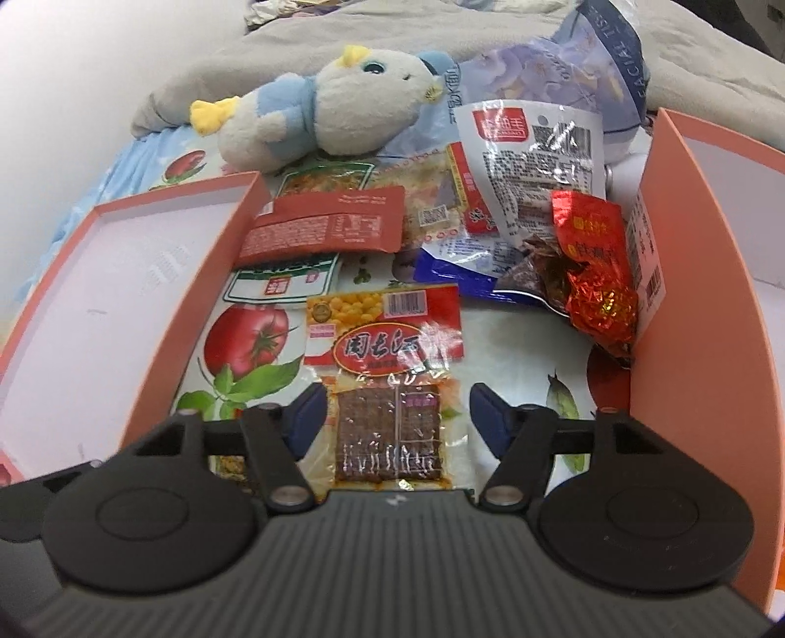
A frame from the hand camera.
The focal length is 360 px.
If the red flat pouch slides left in the image, does the sideways gap between it and the barcode get smaller? no
Relative to the shiny red wrapper, does the red flat pouch belong to the foreground or the background of the shot? the background
If the picture were mirrored horizontally, on which side of the blue tissue pack would the soft toy bird show up, right or left? right
If you edit the photo so the soft toy bird and the shiny red wrapper trade places, would the soft toy bird then be on the left or right of the shiny red wrapper? right
If a wiper moved rightward across the whole photo, which would it pass later, the shiny red wrapper or the red flat pouch? the shiny red wrapper
